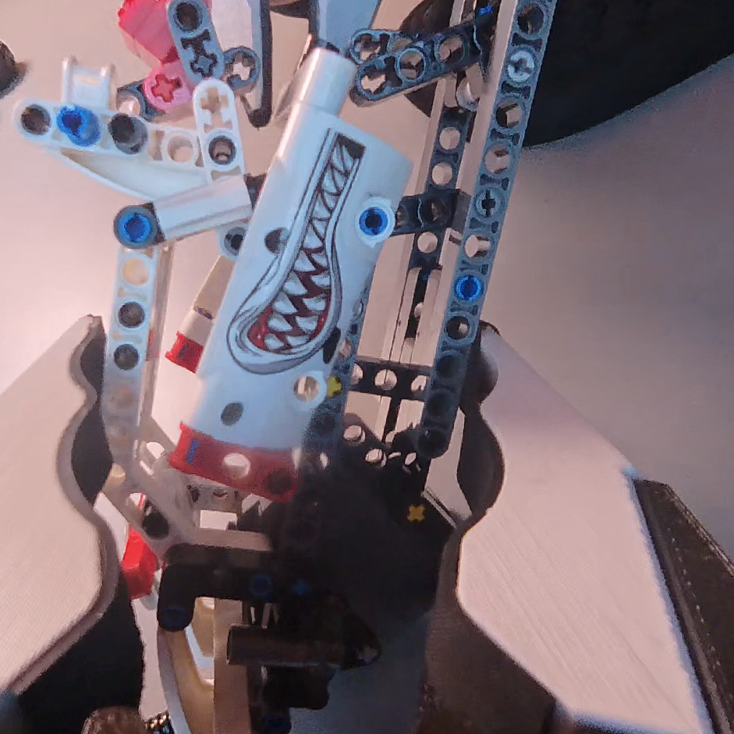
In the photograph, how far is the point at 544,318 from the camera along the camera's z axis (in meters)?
0.221

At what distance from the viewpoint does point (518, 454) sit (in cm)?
9.9

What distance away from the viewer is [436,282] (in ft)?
0.421

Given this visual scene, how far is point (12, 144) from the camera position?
1.294 ft

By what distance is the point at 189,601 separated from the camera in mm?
116

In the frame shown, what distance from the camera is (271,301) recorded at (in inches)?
4.11

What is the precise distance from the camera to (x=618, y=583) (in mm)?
78

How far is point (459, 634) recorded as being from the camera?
0.237 ft
